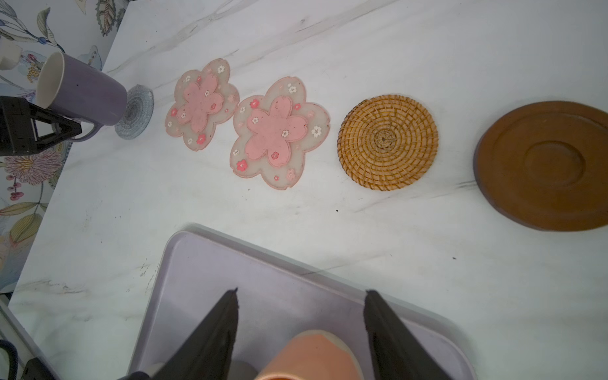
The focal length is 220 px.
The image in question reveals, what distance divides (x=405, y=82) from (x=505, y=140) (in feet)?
0.38

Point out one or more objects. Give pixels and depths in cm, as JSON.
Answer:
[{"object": "lavender mat", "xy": [265, 275], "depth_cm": 27.7}, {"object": "lavender mug", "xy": [90, 91], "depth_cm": 33.5}, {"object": "knitted coaster", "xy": [137, 112], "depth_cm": 42.6}, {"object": "peach mug", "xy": [313, 358], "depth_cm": 18.2}, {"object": "brown disc", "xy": [552, 165], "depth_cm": 19.7}, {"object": "rattan coaster", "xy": [388, 142], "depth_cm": 25.1}]

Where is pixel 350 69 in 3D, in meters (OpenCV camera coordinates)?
(0.061, -0.148, 0.286)

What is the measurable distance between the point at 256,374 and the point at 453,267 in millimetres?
235

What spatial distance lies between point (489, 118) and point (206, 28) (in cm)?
46.3

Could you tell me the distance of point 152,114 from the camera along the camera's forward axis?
411 mm

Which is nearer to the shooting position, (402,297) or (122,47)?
(402,297)

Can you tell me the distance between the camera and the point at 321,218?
0.877ft

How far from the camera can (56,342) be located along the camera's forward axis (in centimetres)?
39.2

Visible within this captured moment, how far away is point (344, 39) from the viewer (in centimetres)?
29.7

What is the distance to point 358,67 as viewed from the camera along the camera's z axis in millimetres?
283

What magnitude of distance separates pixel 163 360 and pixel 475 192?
429mm

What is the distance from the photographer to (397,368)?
70 mm

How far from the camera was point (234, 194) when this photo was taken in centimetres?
31.6

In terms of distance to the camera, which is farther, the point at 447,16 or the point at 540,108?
the point at 447,16

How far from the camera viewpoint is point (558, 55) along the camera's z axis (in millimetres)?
214

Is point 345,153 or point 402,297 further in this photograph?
point 345,153

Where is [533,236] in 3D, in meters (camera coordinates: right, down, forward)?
(0.202, 0.038, 0.200)
